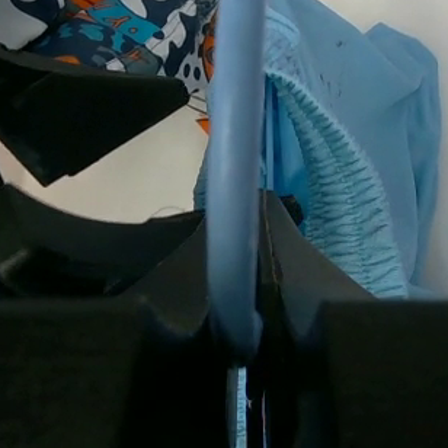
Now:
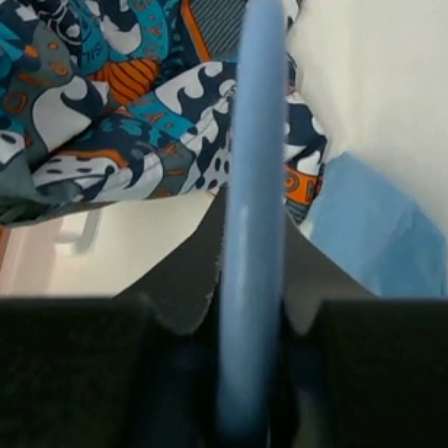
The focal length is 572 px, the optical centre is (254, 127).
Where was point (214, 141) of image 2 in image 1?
[182, 46]
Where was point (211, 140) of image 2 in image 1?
[179, 45]
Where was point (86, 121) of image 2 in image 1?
[42, 26]
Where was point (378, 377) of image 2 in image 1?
on the gripper
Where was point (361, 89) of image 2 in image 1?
out of view
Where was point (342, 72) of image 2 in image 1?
out of view
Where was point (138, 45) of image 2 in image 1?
out of view
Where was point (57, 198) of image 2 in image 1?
hidden
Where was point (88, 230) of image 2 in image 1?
hidden
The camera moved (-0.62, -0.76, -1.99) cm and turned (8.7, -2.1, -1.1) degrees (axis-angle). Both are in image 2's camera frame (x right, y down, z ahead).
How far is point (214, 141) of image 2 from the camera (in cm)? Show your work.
Same point in image 1: (182, 46)
Lens distortion: small
With the camera's turn undone = (182, 46) rotated by (-8.7, 2.1, 1.1) degrees = (205, 132)
Disparity in x = 205 - 214 = -9 px, too small to triangulate
Depth by eye ~ 47.0 cm
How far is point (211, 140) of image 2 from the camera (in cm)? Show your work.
Same point in image 1: (179, 45)
Lens distortion: small
With the camera's turn undone = (179, 45) rotated by (-8.7, 2.1, 1.1) degrees = (202, 131)
Disparity in x = 202 - 211 = -9 px, too small to triangulate
Depth by eye ~ 46.7 cm
